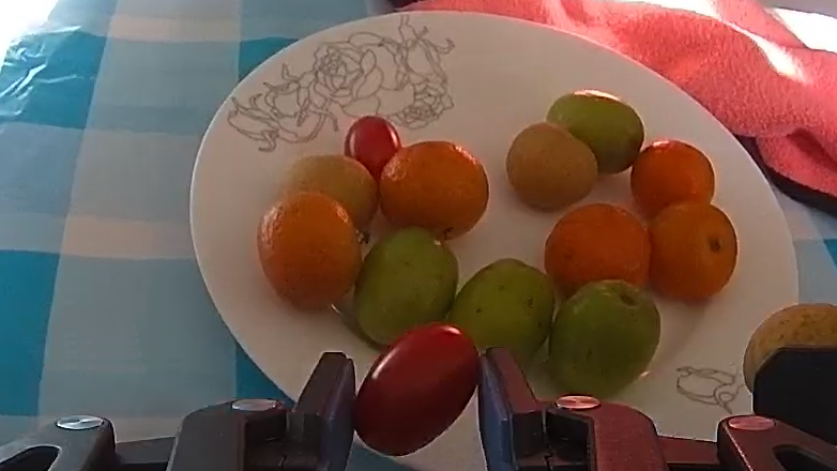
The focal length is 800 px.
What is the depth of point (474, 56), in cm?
32.5
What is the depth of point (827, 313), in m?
0.152
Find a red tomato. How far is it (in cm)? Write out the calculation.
Pixel: (419, 386)
Edge pixels: (366, 442), (467, 335)
Apparent span = √((467 − 366)² + (442 − 335)²) = 147 px
Actual span ≈ 2.7 cm
Distance from the camera = focal length × actual span / apparent span = 800 × 2.7 / 147 = 14.7 cm
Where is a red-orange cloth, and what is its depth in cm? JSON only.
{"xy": [823, 126], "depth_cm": 29.5}
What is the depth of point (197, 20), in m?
0.334
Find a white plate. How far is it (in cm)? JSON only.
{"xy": [466, 78], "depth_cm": 31.9}
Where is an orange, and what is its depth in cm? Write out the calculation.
Pixel: (305, 242)
Edge pixels: (293, 193), (325, 307)
Apparent span = √((325 − 293)² + (307 − 193)²) = 118 px
Actual span ≈ 3.2 cm
Distance from the camera = focal length × actual span / apparent span = 800 × 3.2 / 118 = 21.7 cm
